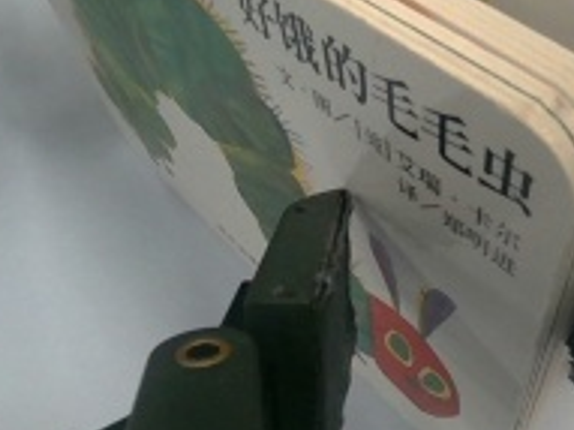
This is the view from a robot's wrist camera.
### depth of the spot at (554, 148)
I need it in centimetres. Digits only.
5.7

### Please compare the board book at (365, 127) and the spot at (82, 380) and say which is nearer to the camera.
board book at (365, 127)

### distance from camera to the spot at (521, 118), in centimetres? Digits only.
5.8

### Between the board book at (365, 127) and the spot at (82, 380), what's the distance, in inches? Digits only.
5.7

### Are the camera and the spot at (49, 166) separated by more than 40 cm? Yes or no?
No.

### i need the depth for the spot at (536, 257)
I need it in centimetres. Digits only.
6.8

